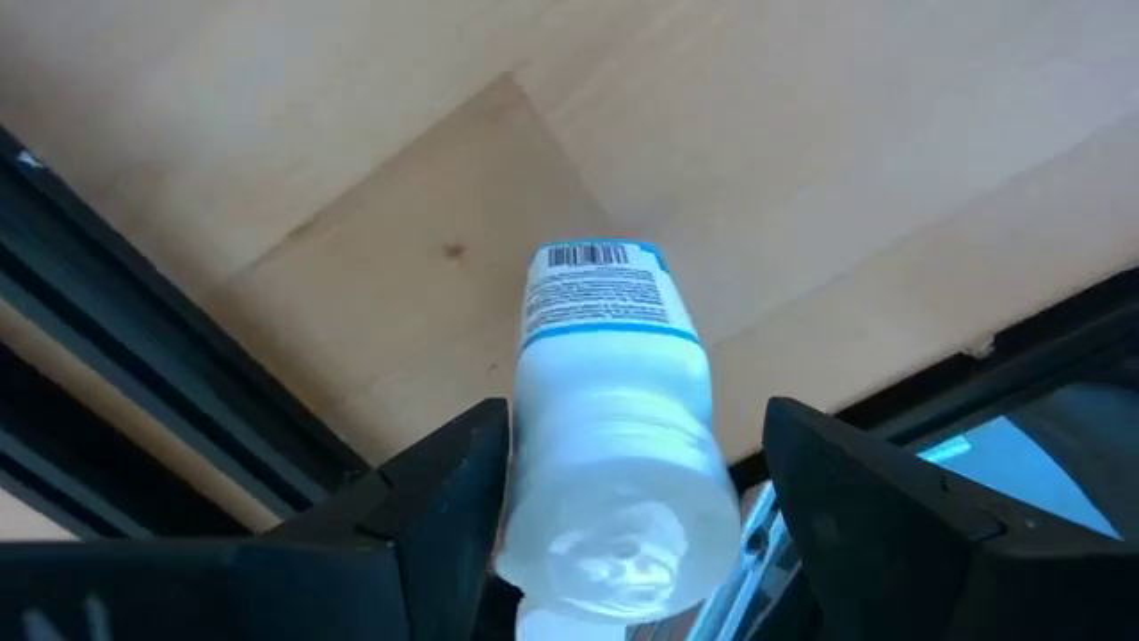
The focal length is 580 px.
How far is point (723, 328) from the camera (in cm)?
17.1
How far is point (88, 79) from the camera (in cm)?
13.5
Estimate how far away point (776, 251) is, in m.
0.16
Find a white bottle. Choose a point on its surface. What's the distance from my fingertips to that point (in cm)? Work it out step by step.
Where the fingertips would meet: at (627, 427), depth ≈ 11.0 cm
White bottle: at (618, 551), depth ≈ 9.0 cm
Ahead = object depth - fingertip depth = 9.0 - 11.0 = -2.0 cm
Right of the fingertips ≈ -0.3 cm
Down from the fingertips ≈ 1.6 cm
Distance = √(ahead² + right² + down²) = √((-2.0)² + (-0.3)² + 1.6²) = 2.6 cm
